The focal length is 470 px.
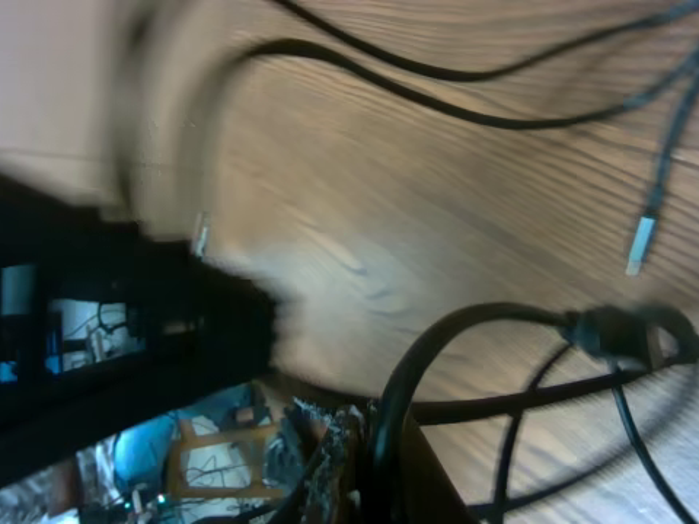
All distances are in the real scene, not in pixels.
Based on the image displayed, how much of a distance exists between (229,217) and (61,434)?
0.671 m

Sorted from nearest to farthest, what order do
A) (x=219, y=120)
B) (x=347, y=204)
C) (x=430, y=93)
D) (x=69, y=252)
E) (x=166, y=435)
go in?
(x=69, y=252) → (x=430, y=93) → (x=347, y=204) → (x=219, y=120) → (x=166, y=435)

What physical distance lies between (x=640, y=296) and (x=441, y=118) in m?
0.180

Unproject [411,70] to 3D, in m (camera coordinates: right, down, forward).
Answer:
(0.048, -0.147, 0.358)

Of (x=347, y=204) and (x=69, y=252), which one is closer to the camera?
(x=69, y=252)

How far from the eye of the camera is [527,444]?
0.275 meters

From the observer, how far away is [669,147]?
20.3 cm

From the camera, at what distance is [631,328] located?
0.685 ft

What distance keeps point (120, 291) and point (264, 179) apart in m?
0.538

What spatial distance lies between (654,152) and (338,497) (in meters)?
0.222

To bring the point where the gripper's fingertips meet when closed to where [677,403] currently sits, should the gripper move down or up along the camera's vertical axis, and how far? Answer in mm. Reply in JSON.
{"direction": "down", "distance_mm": 31}

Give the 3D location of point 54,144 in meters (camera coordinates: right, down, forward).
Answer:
(-0.406, -0.162, 0.682)

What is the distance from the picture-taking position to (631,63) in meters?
0.217

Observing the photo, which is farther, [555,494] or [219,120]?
[219,120]

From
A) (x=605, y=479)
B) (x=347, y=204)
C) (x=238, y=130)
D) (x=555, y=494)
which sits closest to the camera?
(x=605, y=479)

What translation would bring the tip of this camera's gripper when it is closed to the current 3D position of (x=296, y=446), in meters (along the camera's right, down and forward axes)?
(-0.061, 0.155, 0.397)

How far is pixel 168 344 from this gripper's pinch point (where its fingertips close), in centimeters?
4.7

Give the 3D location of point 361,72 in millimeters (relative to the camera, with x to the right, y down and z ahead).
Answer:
(12, -168, 415)

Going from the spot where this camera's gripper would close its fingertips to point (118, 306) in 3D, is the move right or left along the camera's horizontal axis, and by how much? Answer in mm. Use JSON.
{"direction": "left", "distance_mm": 50}

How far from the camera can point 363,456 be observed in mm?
72

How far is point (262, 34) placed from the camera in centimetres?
60.6

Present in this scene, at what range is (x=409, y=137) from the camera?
36.2cm

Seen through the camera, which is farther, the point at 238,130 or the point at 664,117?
the point at 238,130

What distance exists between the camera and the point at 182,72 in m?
0.729

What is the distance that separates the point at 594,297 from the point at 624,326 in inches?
1.12

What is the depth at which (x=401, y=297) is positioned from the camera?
0.376m
